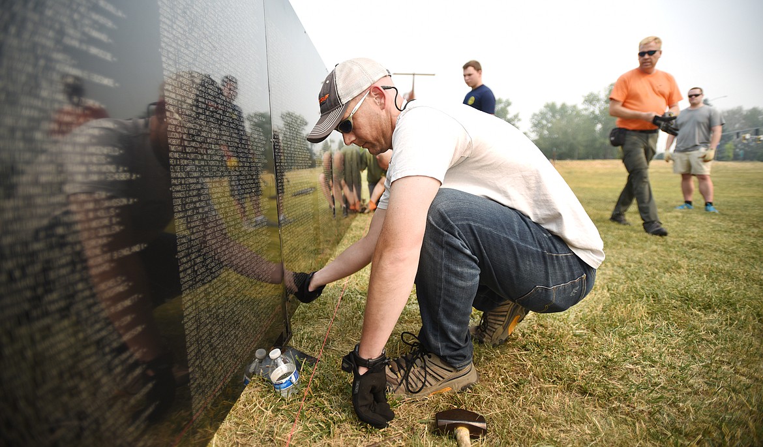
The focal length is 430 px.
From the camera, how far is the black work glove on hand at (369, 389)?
about 116.6 centimeters

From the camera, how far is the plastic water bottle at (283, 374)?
about 134.4 centimeters

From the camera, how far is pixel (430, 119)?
about 108.7 centimeters

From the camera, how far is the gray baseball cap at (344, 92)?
about 124.1 centimeters

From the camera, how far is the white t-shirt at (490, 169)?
about 126.7 centimeters

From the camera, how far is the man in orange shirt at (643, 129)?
about 336.9 centimeters

